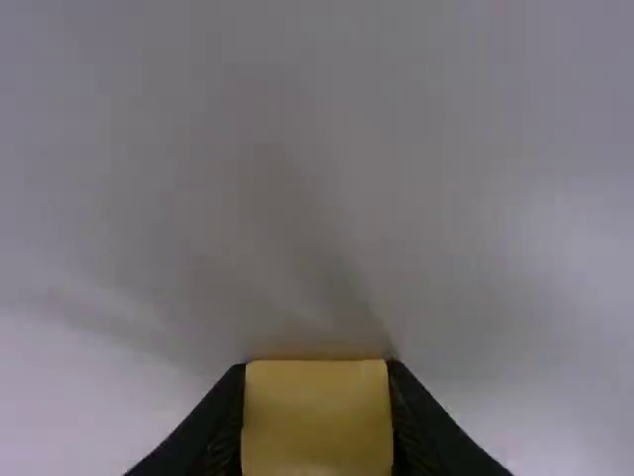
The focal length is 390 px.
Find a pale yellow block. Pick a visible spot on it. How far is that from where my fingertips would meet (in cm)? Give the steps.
Where the fingertips would meet: at (321, 385), depth ≈ 9.5 cm
Pale yellow block: at (318, 416), depth ≈ 7.9 cm
Forward = object depth − fingertip depth = 7.9 − 9.5 = -1.6 cm
Right of the fingertips ≈ -0.1 cm
Down from the fingertips ≈ 0.1 cm
Straight-line distance = √(forward² + right² + down²) = √((-1.6)² + (-0.1)² + 0.1²) = 1.6 cm
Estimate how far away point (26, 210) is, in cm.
7.4
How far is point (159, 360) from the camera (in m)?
0.097
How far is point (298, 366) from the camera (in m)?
0.088
